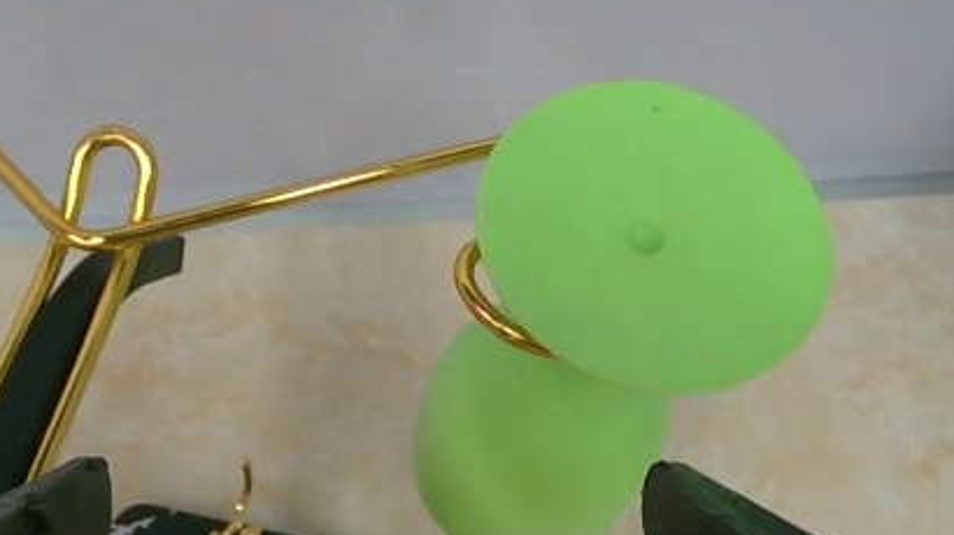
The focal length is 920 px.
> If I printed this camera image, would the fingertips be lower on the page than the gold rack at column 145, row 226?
Yes.
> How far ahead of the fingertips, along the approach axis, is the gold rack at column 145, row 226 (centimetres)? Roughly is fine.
In the pointing direction, the distance still to close between the jaws and the gold rack at column 145, row 226 is 6 cm.
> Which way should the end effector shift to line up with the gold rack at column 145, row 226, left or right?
With respect to the fingers, the gold rack at column 145, row 226 is located on the left.
